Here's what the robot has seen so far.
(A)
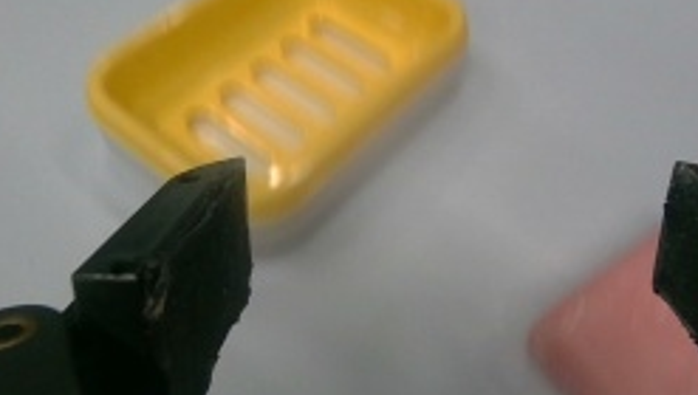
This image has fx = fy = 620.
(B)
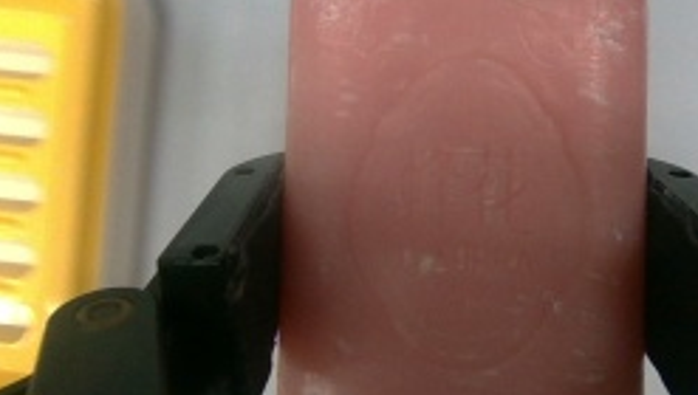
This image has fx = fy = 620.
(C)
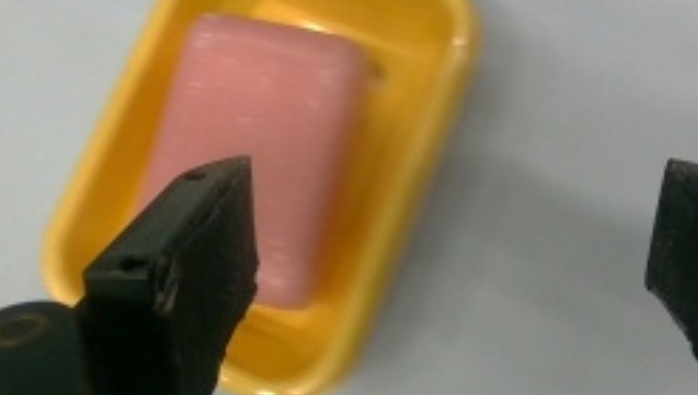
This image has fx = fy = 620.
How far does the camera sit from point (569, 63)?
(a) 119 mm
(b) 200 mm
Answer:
(b)
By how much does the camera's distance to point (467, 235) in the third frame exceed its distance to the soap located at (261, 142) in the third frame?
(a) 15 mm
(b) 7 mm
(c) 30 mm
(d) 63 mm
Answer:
(c)
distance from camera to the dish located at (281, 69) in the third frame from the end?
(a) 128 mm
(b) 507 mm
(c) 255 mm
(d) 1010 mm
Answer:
(c)
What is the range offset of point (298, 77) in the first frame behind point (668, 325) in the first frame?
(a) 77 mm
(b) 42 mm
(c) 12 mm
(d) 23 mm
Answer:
(a)
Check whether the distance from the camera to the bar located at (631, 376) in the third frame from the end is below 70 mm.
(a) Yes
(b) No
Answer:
(b)
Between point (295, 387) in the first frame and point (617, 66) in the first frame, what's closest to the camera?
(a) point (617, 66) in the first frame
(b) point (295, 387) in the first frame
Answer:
(b)
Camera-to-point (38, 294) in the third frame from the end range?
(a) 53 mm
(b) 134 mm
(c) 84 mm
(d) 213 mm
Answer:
(d)
